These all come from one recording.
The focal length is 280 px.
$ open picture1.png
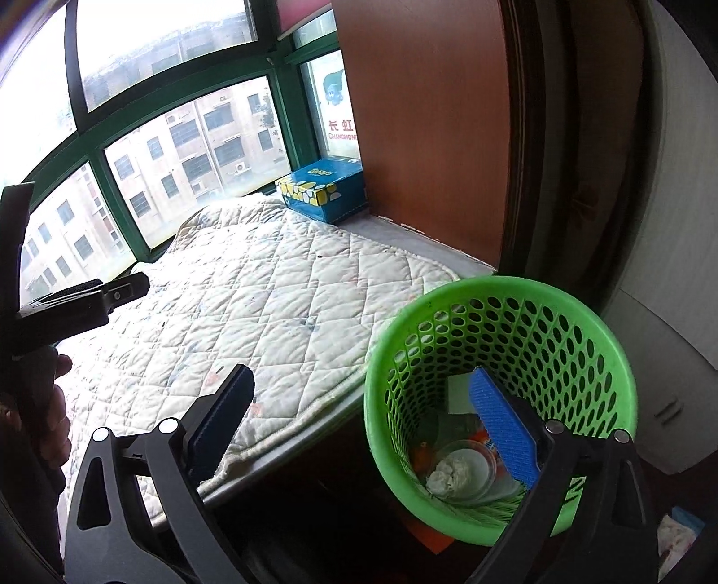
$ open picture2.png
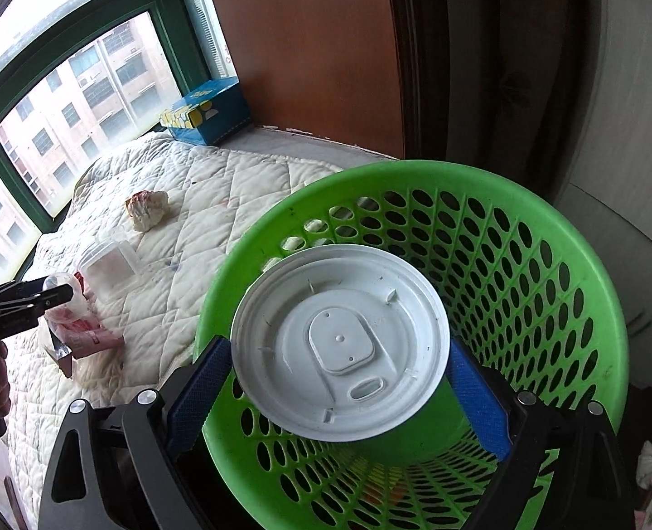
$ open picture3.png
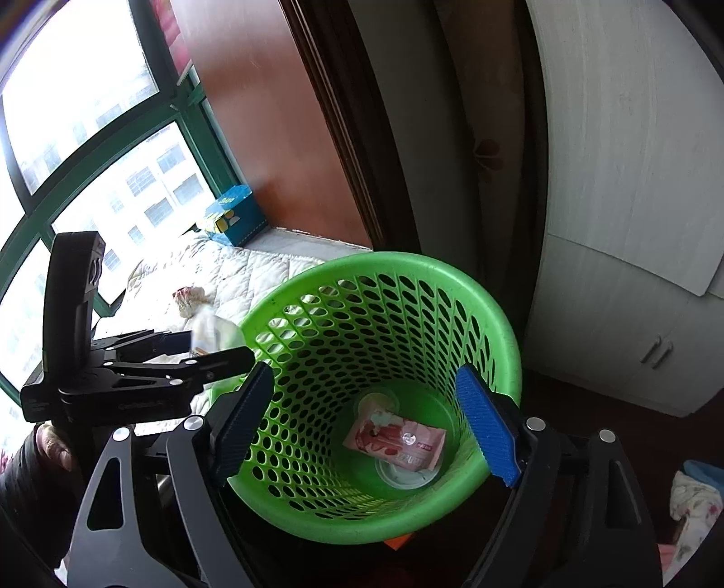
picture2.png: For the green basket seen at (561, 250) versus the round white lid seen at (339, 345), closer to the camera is the round white lid.
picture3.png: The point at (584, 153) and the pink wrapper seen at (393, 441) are 48.9 cm apart.
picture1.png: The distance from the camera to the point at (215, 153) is 70.3 cm.
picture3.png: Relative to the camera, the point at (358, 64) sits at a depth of 25.1 cm.
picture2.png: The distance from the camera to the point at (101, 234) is 37.7 cm.
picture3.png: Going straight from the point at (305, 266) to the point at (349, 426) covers 25.2 cm.
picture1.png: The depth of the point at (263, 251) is 53.5 cm.
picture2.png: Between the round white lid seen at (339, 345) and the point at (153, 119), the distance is 91.3 cm.
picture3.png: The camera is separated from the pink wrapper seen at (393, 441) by 32.6 cm.
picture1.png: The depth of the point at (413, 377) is 31.6 cm.
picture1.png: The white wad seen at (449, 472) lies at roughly 28.2 cm from the camera.
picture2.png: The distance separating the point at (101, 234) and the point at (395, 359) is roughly 51.7 cm.
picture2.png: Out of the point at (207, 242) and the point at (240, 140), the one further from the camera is the point at (240, 140).
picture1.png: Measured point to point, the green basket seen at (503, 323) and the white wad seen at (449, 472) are 20.2 cm apart.
